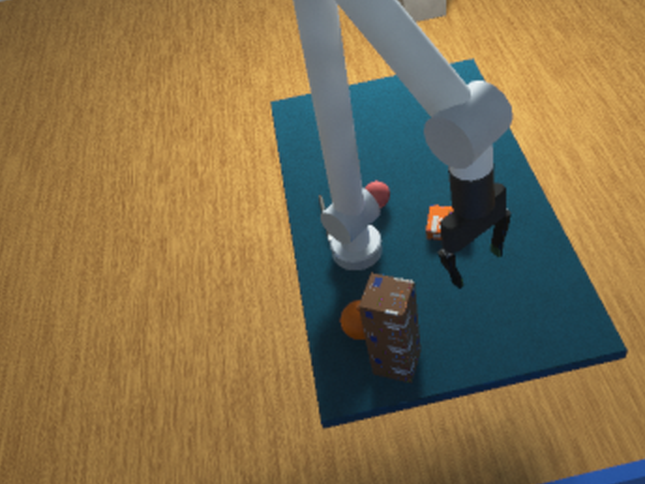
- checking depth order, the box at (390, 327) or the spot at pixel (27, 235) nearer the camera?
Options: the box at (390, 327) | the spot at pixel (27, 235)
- the box at (390, 327)
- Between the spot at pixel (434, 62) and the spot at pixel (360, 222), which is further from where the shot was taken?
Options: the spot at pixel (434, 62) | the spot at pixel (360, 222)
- the spot at pixel (360, 222)
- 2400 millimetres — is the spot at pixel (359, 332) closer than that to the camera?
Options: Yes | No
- Yes
